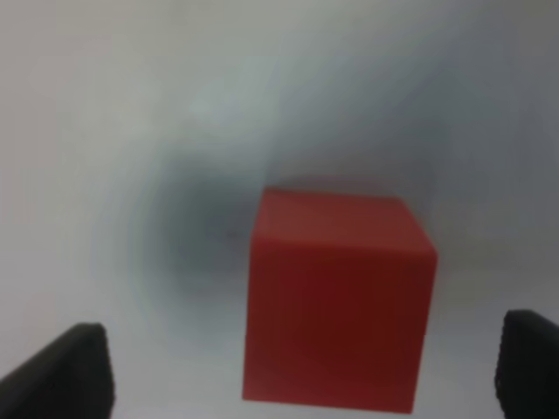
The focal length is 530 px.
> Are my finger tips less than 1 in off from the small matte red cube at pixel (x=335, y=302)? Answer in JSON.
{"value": true}
